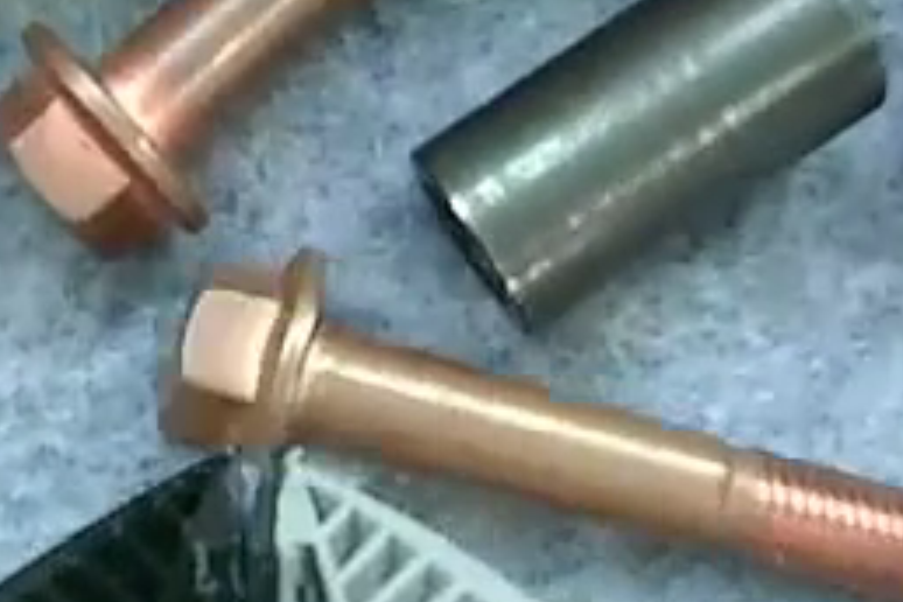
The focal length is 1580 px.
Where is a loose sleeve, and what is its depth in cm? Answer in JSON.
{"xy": [659, 117], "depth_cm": 11.6}
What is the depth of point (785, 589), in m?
0.13
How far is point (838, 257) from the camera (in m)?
0.13
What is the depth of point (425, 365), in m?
0.12
